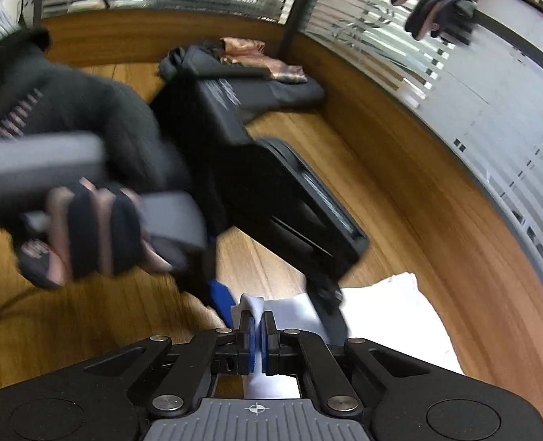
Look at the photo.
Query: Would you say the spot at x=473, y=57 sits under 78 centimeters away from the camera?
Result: yes
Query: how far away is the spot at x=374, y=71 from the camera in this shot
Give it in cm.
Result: ~47.9 centimeters
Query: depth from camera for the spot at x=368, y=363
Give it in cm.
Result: ~7.0 centimeters
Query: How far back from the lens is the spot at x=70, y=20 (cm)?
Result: ~34.2 centimeters
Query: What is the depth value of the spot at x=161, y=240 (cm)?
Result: ~13.3 centimeters
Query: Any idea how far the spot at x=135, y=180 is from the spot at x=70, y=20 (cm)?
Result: ~49.3 centimeters
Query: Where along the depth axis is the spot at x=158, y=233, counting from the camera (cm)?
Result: ~13.1 centimeters
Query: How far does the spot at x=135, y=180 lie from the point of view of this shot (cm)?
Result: ~12.8 centimeters
